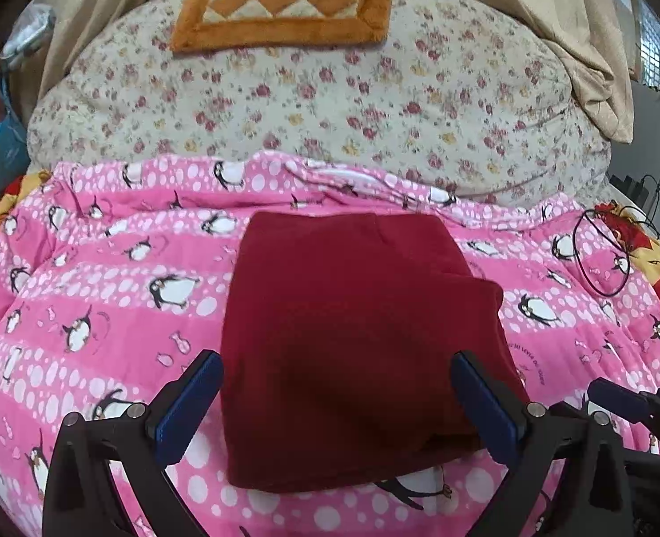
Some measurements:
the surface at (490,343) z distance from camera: 0.13 metres
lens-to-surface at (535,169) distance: 0.39 metres
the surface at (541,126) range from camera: 0.40 metres
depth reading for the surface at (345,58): 0.36 metres
